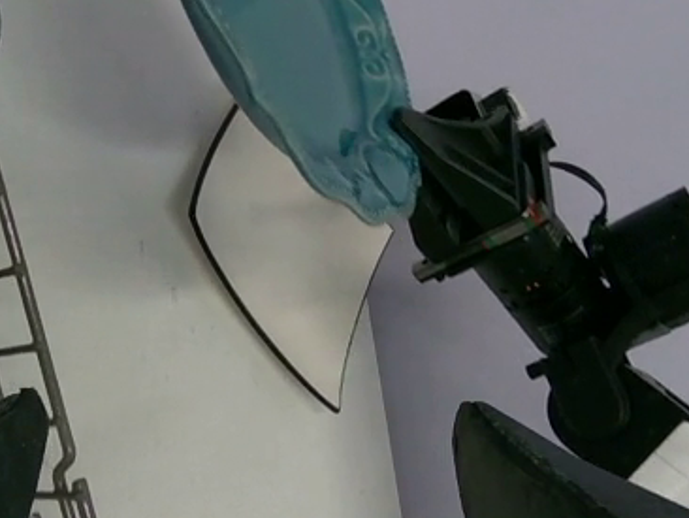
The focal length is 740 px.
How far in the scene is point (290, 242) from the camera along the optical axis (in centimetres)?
57.8

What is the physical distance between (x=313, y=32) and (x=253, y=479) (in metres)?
0.307

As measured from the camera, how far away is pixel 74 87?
16.59 inches

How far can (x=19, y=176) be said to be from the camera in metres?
0.376

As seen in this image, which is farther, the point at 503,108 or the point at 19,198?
the point at 503,108

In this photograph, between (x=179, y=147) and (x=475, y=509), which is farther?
(x=179, y=147)

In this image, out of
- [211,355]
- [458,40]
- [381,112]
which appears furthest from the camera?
[458,40]

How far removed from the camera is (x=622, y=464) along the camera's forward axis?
1.353 feet

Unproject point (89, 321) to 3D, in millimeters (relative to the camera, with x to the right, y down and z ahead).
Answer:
(-143, 34, 400)

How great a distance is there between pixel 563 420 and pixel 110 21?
363 millimetres

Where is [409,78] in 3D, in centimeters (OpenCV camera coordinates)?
(6.0, -17.0, 72.3)

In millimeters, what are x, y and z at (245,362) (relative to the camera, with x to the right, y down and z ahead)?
(-71, 74, 521)

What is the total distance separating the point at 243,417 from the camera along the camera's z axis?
0.508m

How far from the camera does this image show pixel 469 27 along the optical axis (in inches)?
27.31

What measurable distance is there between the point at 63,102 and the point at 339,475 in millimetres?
369

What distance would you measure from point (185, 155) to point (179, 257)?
0.236 feet

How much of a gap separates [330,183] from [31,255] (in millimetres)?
175

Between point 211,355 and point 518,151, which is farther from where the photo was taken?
point 211,355

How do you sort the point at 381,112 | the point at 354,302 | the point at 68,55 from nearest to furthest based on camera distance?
the point at 381,112
the point at 68,55
the point at 354,302

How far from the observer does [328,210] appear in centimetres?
63.2

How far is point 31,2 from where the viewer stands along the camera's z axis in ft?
1.326

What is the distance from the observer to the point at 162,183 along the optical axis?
0.475 m

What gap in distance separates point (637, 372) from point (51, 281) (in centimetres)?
33.0
